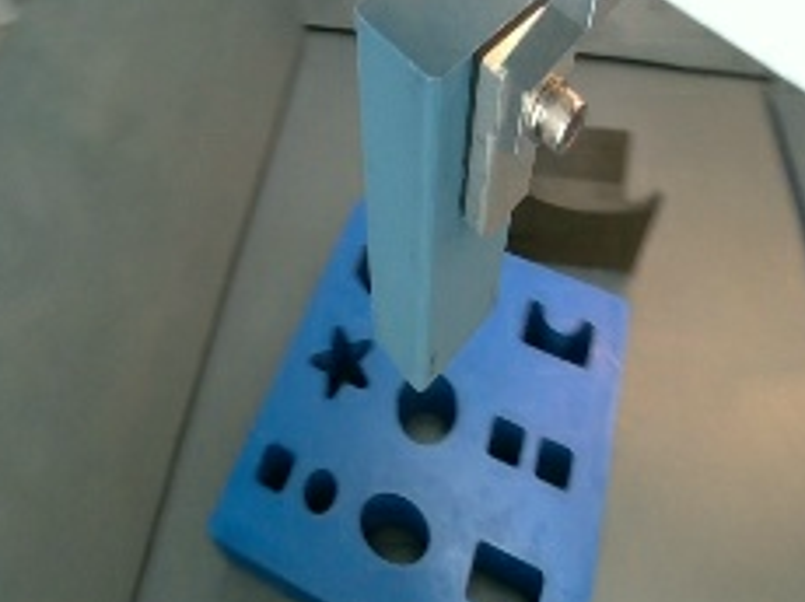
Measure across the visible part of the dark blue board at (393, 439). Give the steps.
Actual size ≈ 22.4 cm
Endpoints: (271, 391), (599, 522)
Size in the image = √((599 − 271)² + (522 − 391)²) = 353 px
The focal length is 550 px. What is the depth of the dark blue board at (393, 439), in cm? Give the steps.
Depth = focal length × actual size ÷ size in the image = 550 × 22.4 ÷ 353 = 34.9 cm
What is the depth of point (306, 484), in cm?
35.4
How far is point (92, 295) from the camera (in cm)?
38.7
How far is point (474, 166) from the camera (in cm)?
13.4
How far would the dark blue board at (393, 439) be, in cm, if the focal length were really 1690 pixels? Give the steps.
Depth = focal length × actual size ÷ size in the image = 1690 × 22.4 ÷ 353 = 107.2 cm
